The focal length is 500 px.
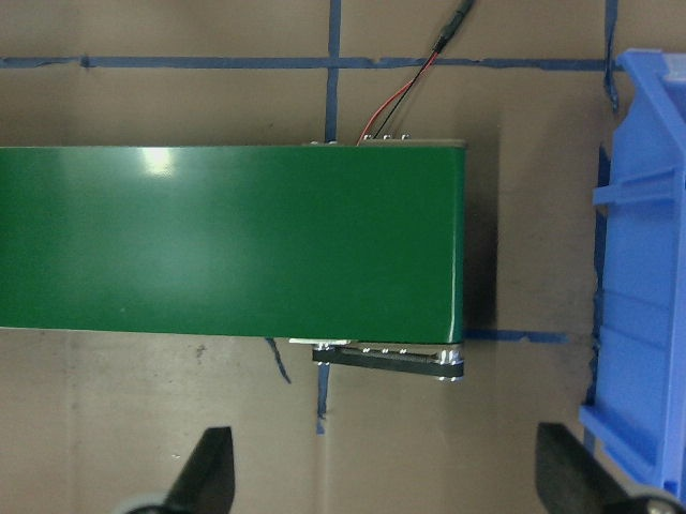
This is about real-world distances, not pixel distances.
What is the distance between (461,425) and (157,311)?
0.282 metres

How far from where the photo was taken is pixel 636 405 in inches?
13.88

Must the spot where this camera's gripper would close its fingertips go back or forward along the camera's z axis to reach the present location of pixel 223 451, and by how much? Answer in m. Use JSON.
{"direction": "back", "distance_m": 0.025}

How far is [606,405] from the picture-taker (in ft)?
1.338

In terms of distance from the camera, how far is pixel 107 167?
15.56 inches

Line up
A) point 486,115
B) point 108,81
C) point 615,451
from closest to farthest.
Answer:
point 615,451 → point 486,115 → point 108,81

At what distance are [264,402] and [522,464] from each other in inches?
9.47

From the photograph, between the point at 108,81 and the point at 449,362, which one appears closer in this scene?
the point at 449,362

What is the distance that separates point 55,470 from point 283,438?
23.5 centimetres

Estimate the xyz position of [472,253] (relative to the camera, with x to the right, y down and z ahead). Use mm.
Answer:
(112, -3, 439)

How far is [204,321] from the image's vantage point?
0.393 m

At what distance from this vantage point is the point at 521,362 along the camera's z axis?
441 mm

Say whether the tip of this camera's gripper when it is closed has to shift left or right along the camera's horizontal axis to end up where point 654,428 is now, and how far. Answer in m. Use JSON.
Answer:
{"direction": "right", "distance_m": 0.190}

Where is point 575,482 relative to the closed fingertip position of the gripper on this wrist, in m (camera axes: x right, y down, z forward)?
(0.044, -0.003, -0.040)

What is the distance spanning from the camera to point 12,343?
1.602ft

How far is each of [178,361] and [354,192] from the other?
0.241m

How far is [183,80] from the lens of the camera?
1.500 feet

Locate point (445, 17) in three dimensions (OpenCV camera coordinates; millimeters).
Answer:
(87, -208, 432)

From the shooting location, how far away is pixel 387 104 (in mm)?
440

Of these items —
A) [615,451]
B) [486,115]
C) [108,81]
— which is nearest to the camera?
[615,451]

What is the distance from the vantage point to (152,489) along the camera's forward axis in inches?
18.98

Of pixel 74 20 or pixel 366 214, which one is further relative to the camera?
pixel 74 20

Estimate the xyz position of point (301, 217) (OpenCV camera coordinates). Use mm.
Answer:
(-33, -30, 384)

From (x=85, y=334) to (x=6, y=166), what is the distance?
0.169 m

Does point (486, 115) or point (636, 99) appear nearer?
point (636, 99)

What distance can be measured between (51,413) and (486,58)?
0.527 meters

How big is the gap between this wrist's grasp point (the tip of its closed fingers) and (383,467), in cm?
32.9
